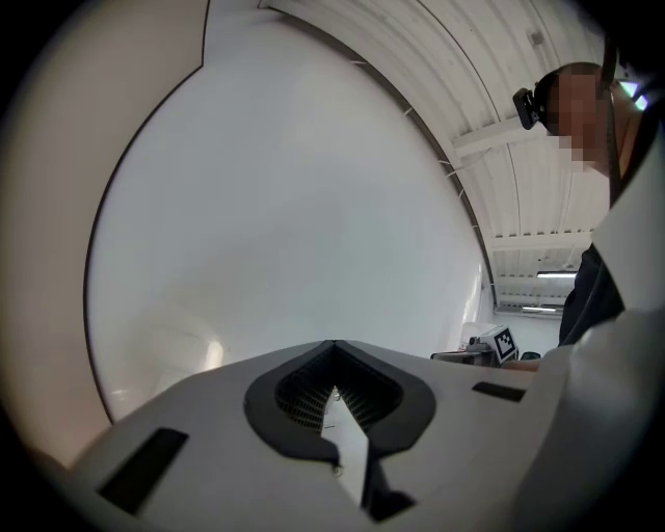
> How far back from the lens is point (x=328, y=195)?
~55.7 centimeters.
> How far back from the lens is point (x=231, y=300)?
~38.7 centimeters.
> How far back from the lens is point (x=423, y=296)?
~92.2 centimeters.
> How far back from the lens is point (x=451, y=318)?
~124.8 centimeters.
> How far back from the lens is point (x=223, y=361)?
~36.2 centimeters.
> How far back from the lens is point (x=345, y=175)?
~60.1 centimeters.
